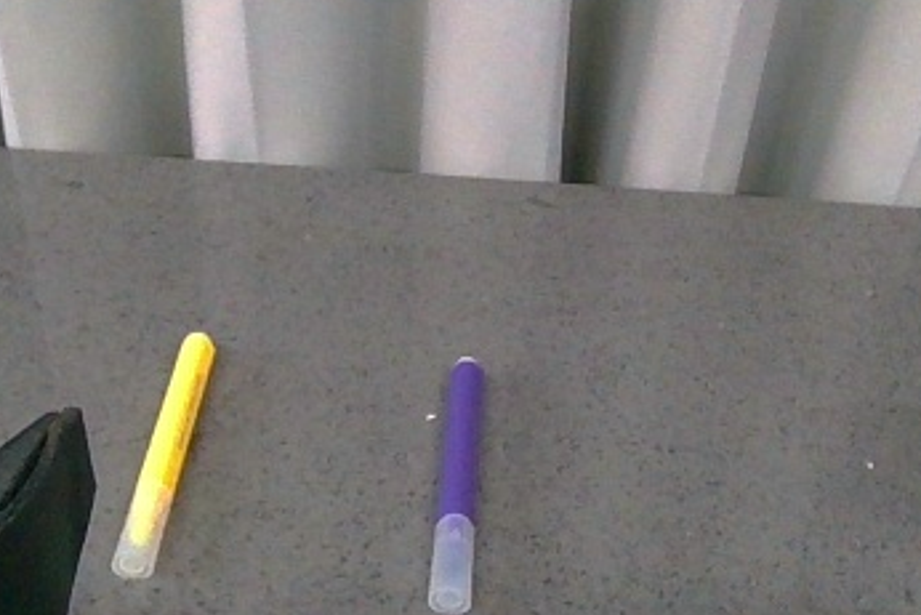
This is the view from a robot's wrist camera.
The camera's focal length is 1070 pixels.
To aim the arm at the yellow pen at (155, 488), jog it 108 mm left and 230 mm down.
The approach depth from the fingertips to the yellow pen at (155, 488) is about 237 mm.
